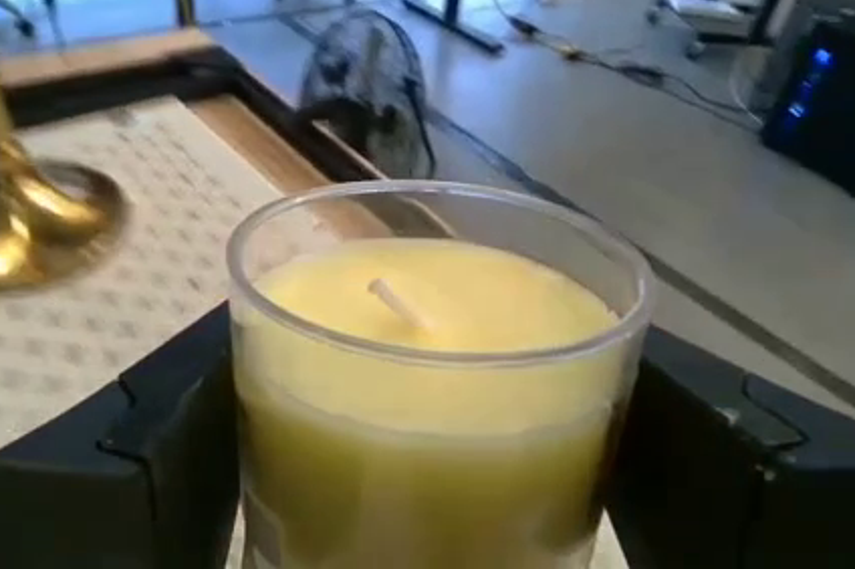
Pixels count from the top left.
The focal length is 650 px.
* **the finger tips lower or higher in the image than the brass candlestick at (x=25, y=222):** lower
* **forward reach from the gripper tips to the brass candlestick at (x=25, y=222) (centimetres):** 9.2
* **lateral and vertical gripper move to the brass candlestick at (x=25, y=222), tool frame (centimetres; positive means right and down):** [-11.4, 2.0]
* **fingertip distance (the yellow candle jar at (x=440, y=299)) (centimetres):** 1.5
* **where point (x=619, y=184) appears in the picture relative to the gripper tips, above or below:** above
